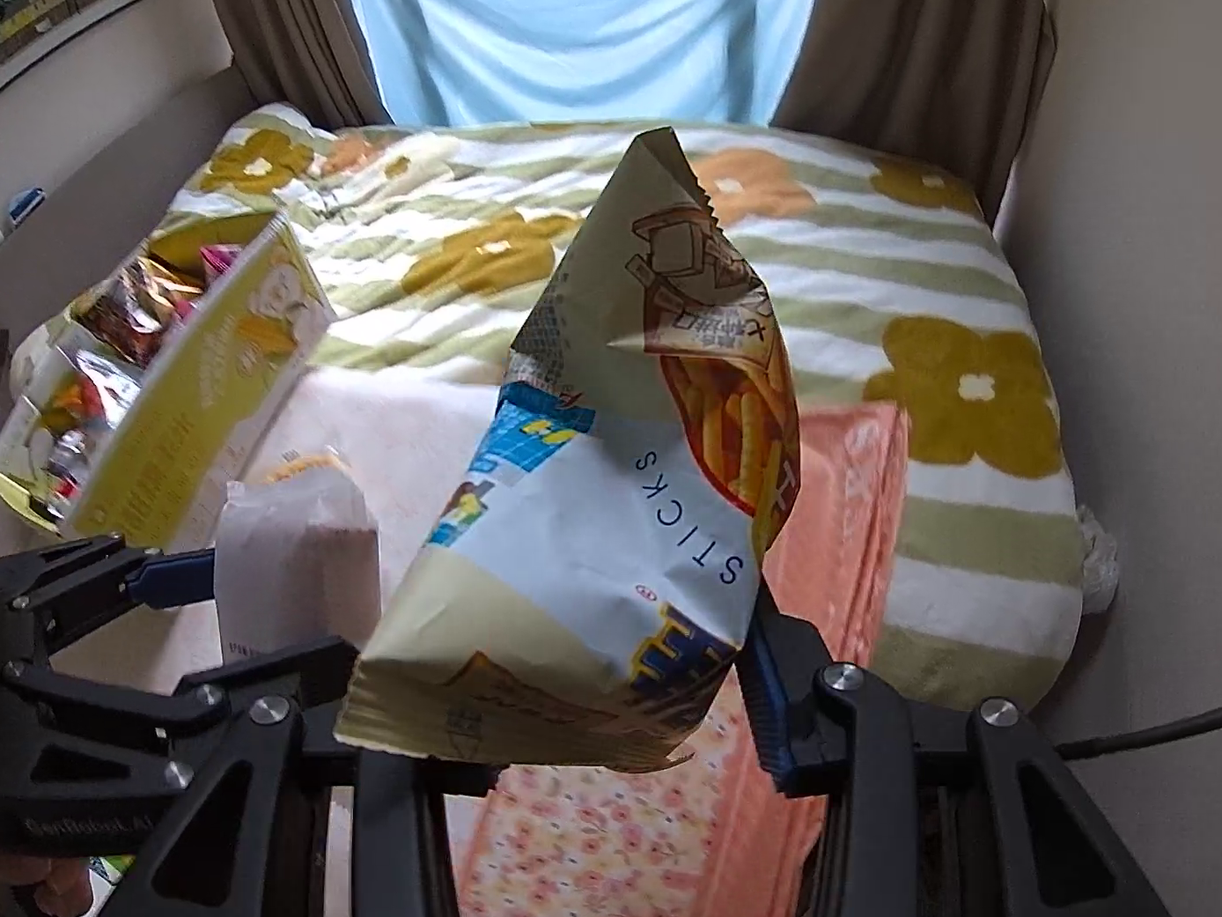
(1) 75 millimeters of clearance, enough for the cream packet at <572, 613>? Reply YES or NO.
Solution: YES
